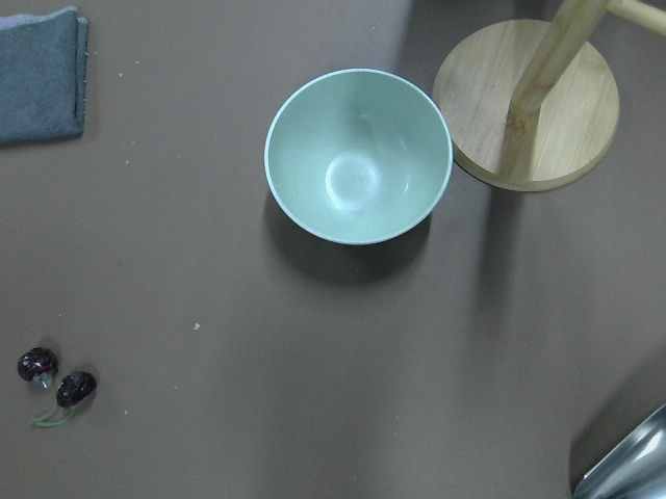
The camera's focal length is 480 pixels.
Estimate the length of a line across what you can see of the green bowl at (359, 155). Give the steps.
Real size ≈ 13.3 cm
Edges: (264, 156), (452, 156)
Size in pixels = 452 - 264 = 188 px
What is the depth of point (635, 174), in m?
0.382
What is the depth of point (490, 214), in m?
0.383
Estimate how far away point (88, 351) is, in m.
0.383
